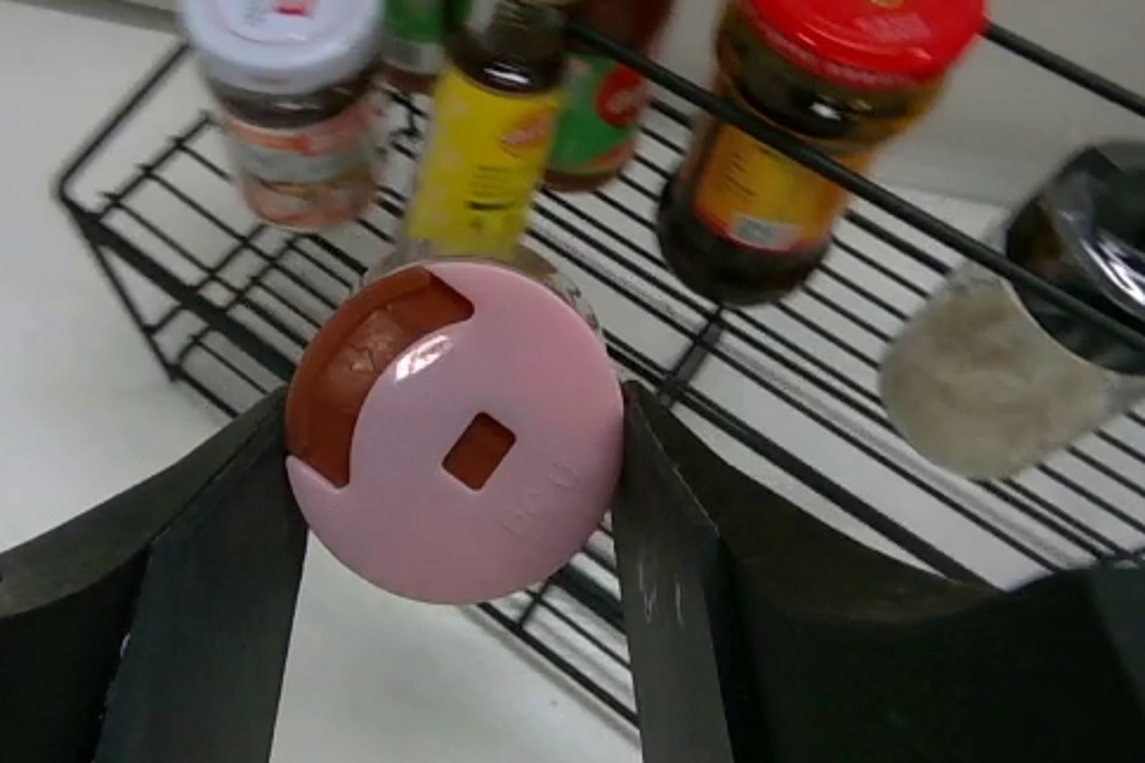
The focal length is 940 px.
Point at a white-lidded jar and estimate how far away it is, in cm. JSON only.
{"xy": [284, 5], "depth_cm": 28.6}
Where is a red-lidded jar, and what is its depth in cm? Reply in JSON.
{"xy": [851, 17], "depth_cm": 23.8}
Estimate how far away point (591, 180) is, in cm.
36.0
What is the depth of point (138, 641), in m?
0.071
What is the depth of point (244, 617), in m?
0.099
